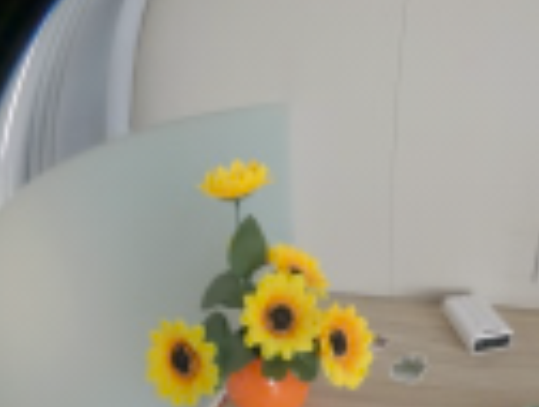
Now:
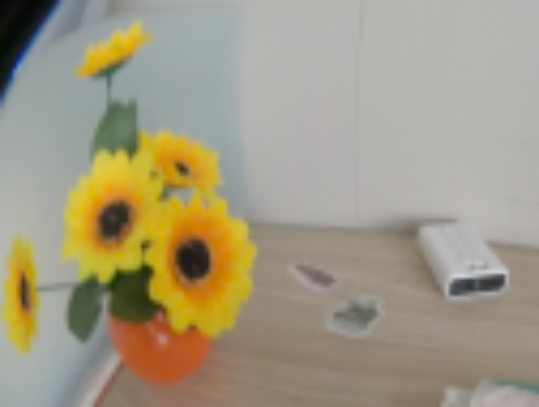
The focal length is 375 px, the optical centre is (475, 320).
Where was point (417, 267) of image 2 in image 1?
[445, 330]
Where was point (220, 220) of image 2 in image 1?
[350, 317]
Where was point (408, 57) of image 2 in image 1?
[433, 167]
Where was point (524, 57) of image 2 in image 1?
[520, 168]
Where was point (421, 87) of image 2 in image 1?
[443, 192]
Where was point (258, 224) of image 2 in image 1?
hidden
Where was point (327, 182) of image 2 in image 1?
[368, 261]
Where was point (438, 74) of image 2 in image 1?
[456, 182]
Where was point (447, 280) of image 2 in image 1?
[471, 340]
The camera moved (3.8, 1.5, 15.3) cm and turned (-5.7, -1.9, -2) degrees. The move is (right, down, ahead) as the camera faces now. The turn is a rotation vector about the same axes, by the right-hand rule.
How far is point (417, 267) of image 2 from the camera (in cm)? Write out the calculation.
Match in image 1: (445, 330)
Lens distortion: small
With the camera's turn undone = (445, 330) rotated by (5.7, 1.9, 2) degrees = (458, 292)
Shift in x = 458 - 417 = 41 px
Pixels from centre = 458 - 475 = -17 px
Depth = (focal length * move right - pixels from centre * move ahead) / shift = (375 * 3.8 - (-17) * 15.3) / 41 = (1425 - (-260.1)) / 41 = 1685.1 / 41 = 41.1 cm
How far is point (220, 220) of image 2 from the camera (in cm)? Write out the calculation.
Match in image 1: (350, 317)
Lens distortion: too large to triangulate
Depth ≈ 15.4 cm
